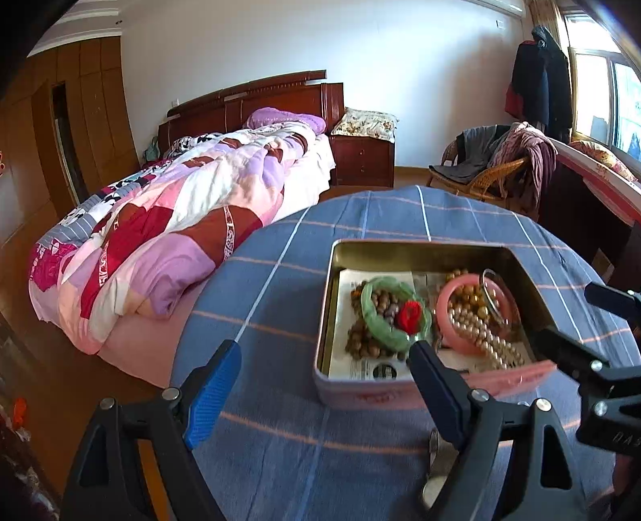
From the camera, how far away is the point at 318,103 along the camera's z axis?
1793 mm

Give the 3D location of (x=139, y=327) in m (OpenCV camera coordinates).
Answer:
(-0.398, 0.138, 0.423)

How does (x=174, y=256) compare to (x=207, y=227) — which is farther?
(x=207, y=227)

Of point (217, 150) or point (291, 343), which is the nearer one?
point (291, 343)

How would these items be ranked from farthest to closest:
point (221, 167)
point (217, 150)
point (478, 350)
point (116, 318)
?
point (217, 150) → point (221, 167) → point (116, 318) → point (478, 350)

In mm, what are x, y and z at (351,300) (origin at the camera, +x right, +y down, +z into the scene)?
(30, 38, 231)

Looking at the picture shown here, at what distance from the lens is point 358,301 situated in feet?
0.73

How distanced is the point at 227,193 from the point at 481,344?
71.5 centimetres

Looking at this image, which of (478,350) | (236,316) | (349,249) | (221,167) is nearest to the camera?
(478,350)

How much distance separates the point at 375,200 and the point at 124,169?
3391 millimetres

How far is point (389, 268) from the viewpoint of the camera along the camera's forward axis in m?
0.26

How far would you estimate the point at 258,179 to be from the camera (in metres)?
0.71

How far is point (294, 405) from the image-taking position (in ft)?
0.51

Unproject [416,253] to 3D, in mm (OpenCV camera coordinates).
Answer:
(98, -8, 241)

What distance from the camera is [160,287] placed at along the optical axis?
400 mm

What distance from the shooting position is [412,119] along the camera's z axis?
1.92 meters

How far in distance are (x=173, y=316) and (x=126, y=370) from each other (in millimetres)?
321

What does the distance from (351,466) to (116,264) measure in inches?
27.57

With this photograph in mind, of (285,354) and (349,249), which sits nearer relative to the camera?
(285,354)

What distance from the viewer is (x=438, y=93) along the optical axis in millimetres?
1697

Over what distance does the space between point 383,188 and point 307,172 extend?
3.220 feet

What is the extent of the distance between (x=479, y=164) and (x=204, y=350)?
143.0 centimetres

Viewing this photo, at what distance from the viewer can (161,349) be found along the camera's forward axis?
16.35 inches
